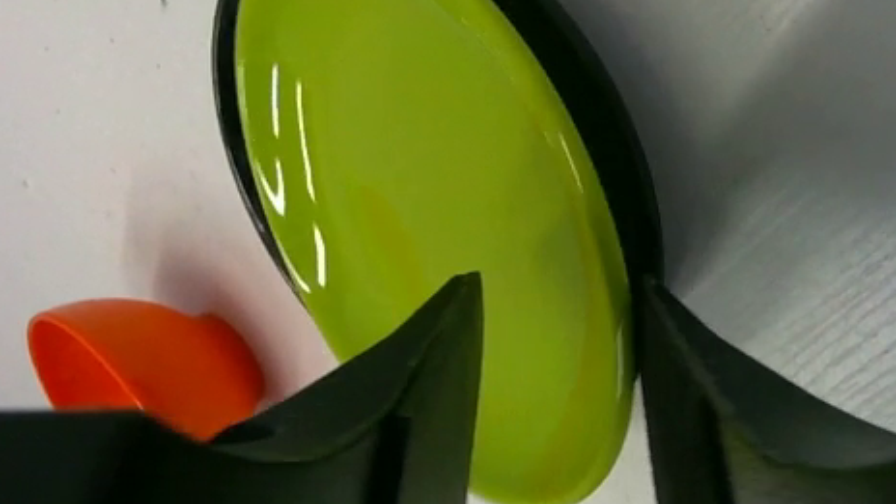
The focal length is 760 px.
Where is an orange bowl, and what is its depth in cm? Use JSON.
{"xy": [163, 362], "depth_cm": 28.4}
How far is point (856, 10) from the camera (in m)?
0.133
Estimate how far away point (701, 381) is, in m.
0.094
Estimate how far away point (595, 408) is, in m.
0.172
